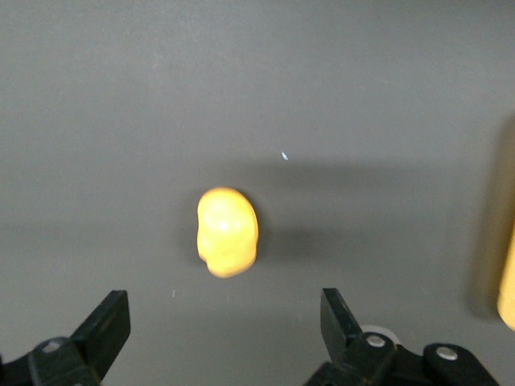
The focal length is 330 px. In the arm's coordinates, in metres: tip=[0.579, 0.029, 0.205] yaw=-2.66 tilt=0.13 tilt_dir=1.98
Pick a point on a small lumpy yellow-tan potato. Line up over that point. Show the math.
Small lumpy yellow-tan potato: at (228, 234)
Spot straight below the gripper: (237, 212)
Gap right in the image ≈ -0.010 m
Gap up in the image ≈ -0.021 m
Image right, in the arm's axes = (cos(yaw), sin(yaw)) = (cos(-2.66), sin(-2.66)) = (-0.886, -0.463)
Image up, in the arm's axes = (-sin(yaw), cos(yaw)) = (0.463, -0.886)
Move = gap right * image right + gap up * image up = -0.010 * (-0.886, -0.463) + (-0.021) * (0.463, -0.886) = (-0.001, 0.023) m
Target = tip + move = (0.579, 0.029) + (-0.001, 0.023) = (0.578, 0.052) m
Distance to move = sqrt((-0.001)^2 + 0.023^2) = 0.023 m
Lined up to begin with (within 0.02 m)? 0.023 >= 0.02, so no
